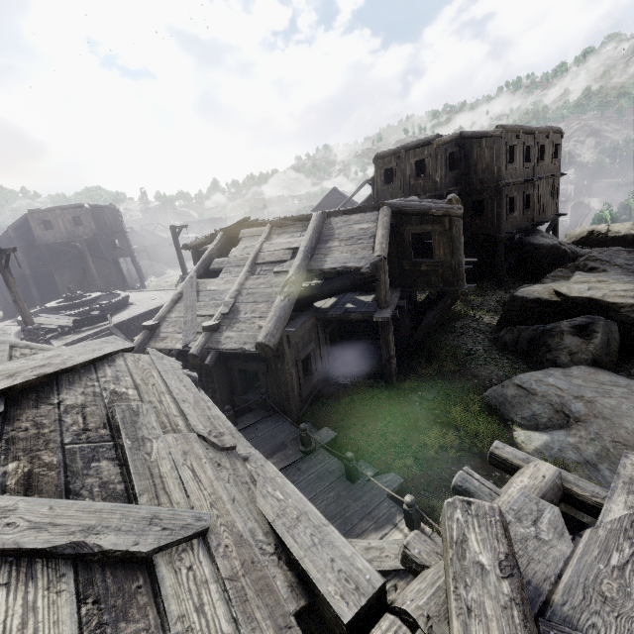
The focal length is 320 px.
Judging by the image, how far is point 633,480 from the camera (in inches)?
123

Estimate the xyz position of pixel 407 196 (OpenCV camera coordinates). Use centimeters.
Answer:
(560, -743, 1958)

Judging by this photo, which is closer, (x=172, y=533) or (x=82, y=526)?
(x=82, y=526)

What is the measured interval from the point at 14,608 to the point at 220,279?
1016cm

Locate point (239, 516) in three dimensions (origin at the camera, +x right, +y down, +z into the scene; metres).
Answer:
(-0.68, 1.75, 2.78)

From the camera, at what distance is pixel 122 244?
34844mm

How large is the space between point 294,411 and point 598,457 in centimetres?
710

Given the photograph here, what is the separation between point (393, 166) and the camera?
19859mm

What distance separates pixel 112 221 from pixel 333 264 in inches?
1347

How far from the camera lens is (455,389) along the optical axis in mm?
10047

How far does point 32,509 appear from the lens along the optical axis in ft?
6.81

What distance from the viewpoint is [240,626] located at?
2006 mm

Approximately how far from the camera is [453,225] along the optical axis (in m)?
10.4

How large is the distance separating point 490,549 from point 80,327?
21.4 m

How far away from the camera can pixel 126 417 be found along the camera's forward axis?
3203 millimetres

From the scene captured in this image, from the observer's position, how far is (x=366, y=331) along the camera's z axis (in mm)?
12789

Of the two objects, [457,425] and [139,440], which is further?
[457,425]

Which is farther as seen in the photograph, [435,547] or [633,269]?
[633,269]

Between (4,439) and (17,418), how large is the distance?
0.29 meters

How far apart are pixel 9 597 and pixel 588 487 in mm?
4545

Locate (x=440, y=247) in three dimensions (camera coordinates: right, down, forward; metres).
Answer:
(4.22, -2.39, 10.86)

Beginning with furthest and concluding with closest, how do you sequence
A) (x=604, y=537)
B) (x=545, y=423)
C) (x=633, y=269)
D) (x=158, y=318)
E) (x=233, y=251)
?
(x=633, y=269) → (x=233, y=251) → (x=158, y=318) → (x=545, y=423) → (x=604, y=537)

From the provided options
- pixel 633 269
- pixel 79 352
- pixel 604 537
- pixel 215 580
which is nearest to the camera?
pixel 215 580
